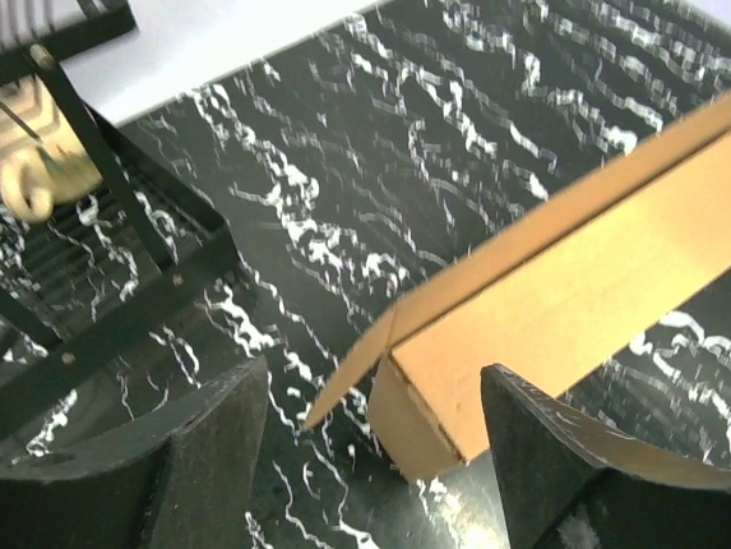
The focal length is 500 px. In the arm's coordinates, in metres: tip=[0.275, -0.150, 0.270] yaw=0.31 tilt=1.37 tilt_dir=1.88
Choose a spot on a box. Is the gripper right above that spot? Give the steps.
Box: at (560, 290)
Spot straight below the gripper: (377, 500)
Gap right in the picture ≈ 0.091 m
Gap up in the picture ≈ 0.073 m
Picture right, in the arm's axes = (cos(yaw), sin(yaw)) = (cos(0.31), sin(0.31)) = (0.952, 0.305)
Picture up, in the arm's axes = (-sin(yaw), cos(yaw)) = (-0.305, 0.952)
Move = gap right · picture right + gap up · picture up = 0.091 · (0.952, 0.305) + 0.073 · (-0.305, 0.952) = (0.064, 0.097) m
New position = tip + move = (0.275, -0.150) + (0.064, 0.097) = (0.339, -0.053) m
Length of the move = √(0.064² + 0.097²) = 0.116 m
Lined up (within 0.02 m)? 0.116 ≥ 0.02, so no
